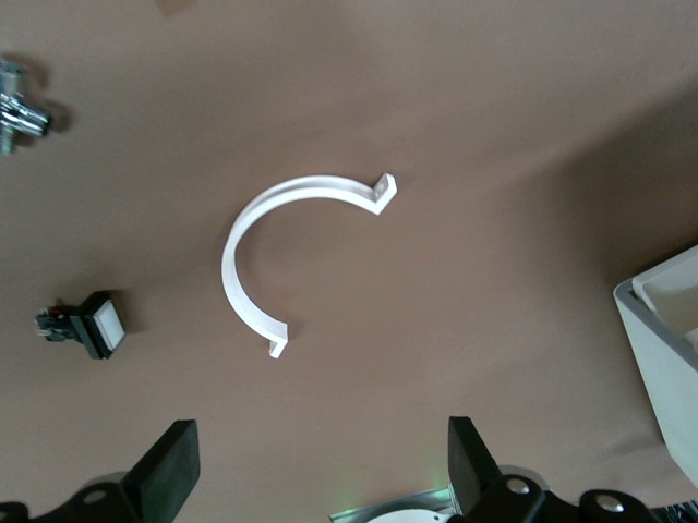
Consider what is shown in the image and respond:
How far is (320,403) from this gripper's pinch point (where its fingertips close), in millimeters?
323

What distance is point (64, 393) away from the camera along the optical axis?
0.42 metres

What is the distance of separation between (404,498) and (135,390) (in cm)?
40.0

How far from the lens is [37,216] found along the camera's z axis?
0.32m

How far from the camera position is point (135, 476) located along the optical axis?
0.377 feet

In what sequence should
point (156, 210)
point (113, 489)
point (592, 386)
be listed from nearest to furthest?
point (113, 489)
point (156, 210)
point (592, 386)

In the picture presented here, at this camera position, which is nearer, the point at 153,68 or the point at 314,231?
the point at 153,68

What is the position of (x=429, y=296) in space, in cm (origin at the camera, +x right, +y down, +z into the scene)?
(7.4, 3.0, 41.1)

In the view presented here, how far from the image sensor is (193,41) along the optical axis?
0.27m

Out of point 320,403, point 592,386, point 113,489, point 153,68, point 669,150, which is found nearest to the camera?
point 113,489

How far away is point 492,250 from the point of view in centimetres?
39.0

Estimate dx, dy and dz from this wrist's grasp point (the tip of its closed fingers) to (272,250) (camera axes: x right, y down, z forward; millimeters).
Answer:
(-58, -76, 199)

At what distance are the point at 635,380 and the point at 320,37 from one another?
53.4cm

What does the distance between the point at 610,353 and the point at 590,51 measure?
34.0 cm

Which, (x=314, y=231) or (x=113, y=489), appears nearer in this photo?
(x=113, y=489)

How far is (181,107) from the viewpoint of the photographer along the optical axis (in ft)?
0.96

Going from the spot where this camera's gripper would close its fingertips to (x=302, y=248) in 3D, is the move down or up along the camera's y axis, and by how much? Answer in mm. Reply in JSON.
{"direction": "up", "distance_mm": 77}

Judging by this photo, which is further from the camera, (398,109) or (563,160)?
(563,160)

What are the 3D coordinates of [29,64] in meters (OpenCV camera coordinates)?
(-0.207, -0.130, 0.270)

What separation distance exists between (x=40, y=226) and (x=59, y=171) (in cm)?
5.1

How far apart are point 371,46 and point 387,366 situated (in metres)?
0.31

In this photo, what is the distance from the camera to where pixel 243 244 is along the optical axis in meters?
0.36

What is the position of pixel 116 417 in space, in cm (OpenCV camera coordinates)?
(-25.2, 16.2, 44.7)

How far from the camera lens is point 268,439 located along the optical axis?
49.6 centimetres

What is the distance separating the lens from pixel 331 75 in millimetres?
295

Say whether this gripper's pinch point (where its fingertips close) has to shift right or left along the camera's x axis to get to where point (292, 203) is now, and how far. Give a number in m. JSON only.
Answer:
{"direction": "left", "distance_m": 0.038}

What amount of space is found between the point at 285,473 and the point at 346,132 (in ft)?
1.42
